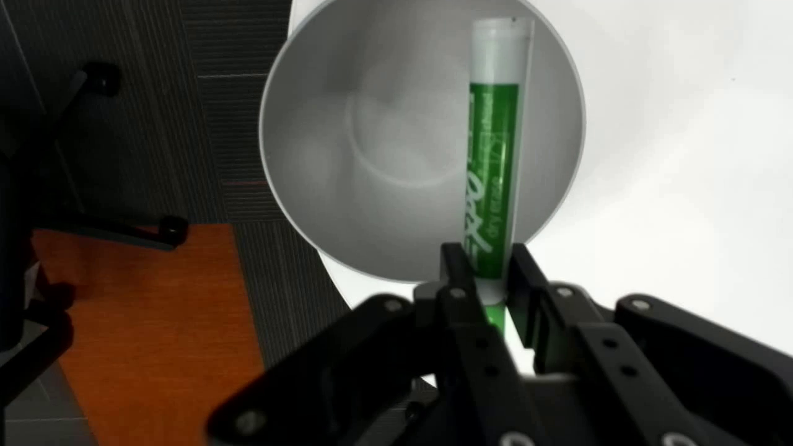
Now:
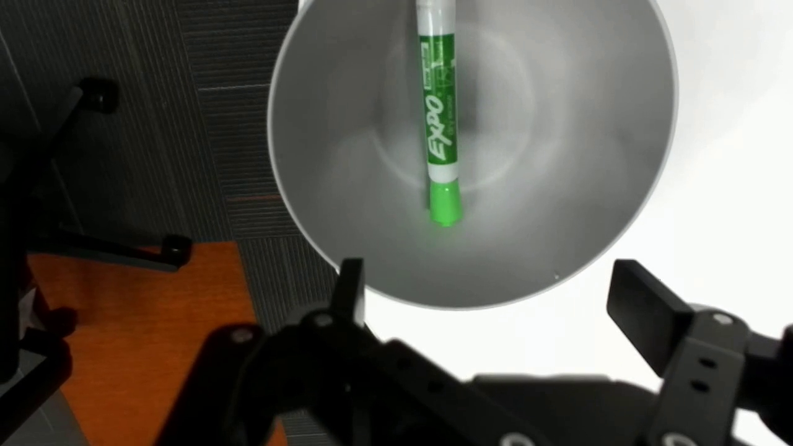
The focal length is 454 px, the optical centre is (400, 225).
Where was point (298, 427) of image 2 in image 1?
hidden
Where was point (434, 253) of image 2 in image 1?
[396, 235]
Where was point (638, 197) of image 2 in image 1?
[556, 194]
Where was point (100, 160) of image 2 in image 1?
[101, 142]
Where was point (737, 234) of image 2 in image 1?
[658, 229]
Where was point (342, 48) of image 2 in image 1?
[320, 65]
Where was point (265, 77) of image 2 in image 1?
[263, 67]
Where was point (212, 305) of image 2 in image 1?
[207, 285]
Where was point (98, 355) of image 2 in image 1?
[95, 329]
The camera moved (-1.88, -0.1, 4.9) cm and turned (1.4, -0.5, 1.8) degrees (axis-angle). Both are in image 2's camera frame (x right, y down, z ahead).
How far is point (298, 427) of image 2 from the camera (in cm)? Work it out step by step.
In image 1: hidden, so can't triangulate
Depth ≈ 141.5 cm
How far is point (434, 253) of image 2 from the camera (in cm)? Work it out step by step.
In image 1: (396, 235)
Lens distortion: small
Corrected for the turn = (396, 235) rotated by (-1.4, 0.5, -1.8) degrees = (400, 246)
Shift in x = 400 − 434 = -34 px
Pixels from centre = 400 − 400 = 0 px
Depth = (focal length × move right − pixels from centre × move ahead) / shift = (454 × (-1.88) − 0 × 4.9) / (-34) = (-853.52 − 0) / (-34) = -853.52 / (-34) = 25.1 cm
